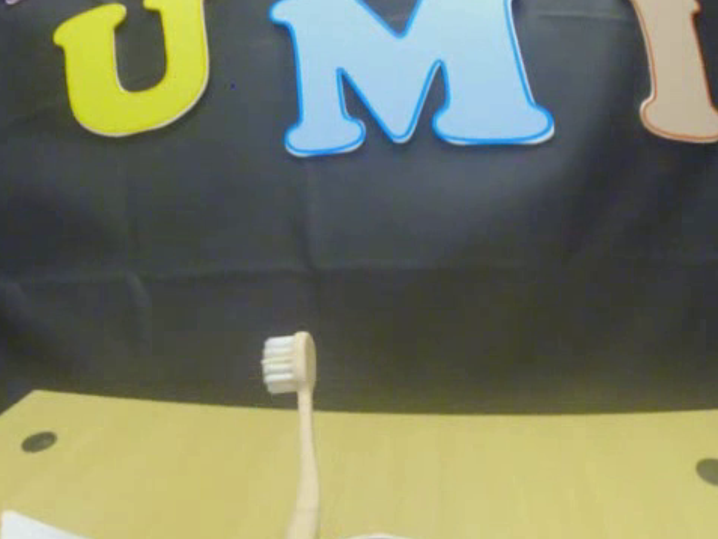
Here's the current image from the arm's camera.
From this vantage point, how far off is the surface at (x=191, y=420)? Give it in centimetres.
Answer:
~56.9 cm
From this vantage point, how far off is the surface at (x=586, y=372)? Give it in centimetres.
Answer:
~61.9 cm
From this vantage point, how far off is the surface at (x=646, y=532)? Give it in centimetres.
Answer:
~32.4 cm
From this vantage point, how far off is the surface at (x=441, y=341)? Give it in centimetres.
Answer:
~65.6 cm
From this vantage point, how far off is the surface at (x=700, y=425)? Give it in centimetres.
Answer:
~48.5 cm
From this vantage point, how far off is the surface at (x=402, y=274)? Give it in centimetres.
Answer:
~65.1 cm
